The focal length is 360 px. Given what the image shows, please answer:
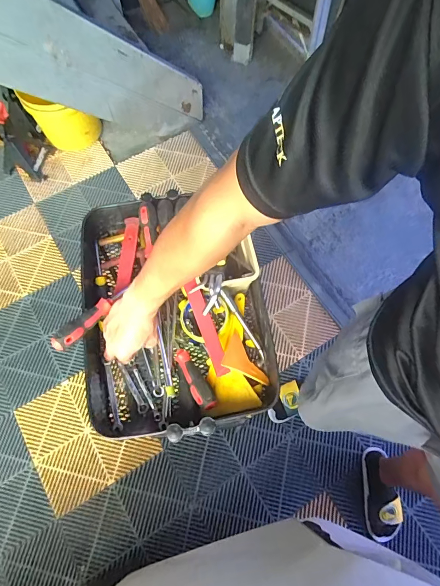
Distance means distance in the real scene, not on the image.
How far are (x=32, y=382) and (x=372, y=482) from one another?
118.7 cm

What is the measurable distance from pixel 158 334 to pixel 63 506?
905 millimetres

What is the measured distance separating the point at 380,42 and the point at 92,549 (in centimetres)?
137.3

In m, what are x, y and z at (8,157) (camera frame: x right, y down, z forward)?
(-0.884, -0.569, 1.492)

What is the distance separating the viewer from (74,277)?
1.406 m

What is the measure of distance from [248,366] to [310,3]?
2.343m

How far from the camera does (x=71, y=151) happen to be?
1613mm

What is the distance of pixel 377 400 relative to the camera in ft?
1.743

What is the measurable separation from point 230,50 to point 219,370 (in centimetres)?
181.4

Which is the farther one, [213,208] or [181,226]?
[181,226]

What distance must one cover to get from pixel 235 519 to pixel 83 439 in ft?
1.831

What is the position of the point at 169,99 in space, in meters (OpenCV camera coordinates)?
(-0.204, -0.789, 1.451)

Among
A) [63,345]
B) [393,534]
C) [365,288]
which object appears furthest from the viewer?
[365,288]

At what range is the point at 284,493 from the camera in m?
1.159

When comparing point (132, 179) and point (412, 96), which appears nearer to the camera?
point (412, 96)

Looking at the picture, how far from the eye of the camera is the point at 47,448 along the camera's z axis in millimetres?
1185

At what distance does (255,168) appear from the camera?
0.299 metres

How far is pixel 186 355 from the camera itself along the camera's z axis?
61.8 centimetres

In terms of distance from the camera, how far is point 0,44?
0.998 metres

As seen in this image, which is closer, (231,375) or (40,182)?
(231,375)

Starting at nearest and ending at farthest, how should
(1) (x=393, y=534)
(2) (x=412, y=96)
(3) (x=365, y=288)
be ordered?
1. (2) (x=412, y=96)
2. (1) (x=393, y=534)
3. (3) (x=365, y=288)

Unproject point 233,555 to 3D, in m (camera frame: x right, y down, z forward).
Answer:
(0.027, 0.523, 0.711)

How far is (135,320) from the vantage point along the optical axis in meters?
0.536
